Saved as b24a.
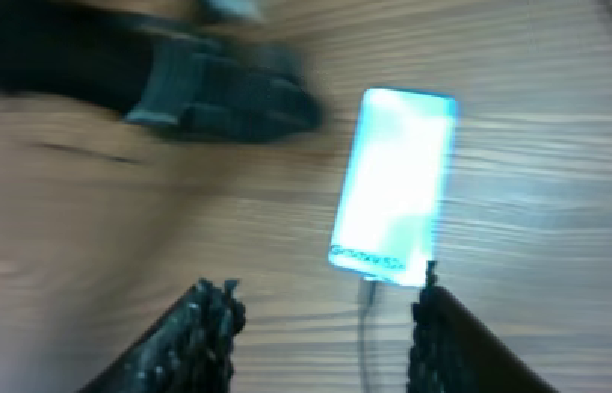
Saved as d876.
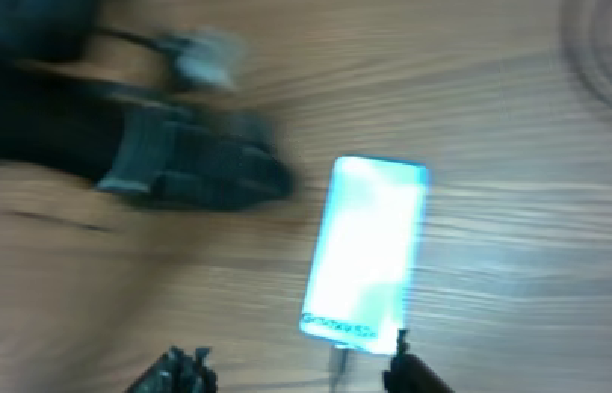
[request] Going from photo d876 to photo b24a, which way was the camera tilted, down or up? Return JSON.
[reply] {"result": "down"}
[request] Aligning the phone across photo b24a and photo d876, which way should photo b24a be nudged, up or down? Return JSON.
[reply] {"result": "down"}
